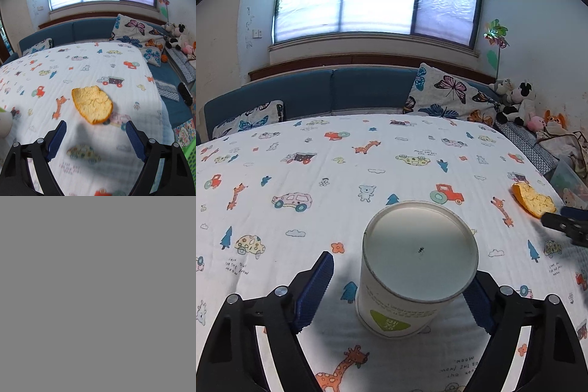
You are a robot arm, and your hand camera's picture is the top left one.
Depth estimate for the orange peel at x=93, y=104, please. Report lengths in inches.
5.7 in.
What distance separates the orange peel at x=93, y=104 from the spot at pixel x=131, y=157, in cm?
10.1 cm.
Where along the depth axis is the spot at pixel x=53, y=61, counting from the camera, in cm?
26.9 cm.
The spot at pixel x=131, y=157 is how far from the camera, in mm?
105 mm.
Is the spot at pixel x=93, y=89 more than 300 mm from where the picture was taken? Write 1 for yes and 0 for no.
0
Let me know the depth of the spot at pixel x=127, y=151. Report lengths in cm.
11.2 cm.
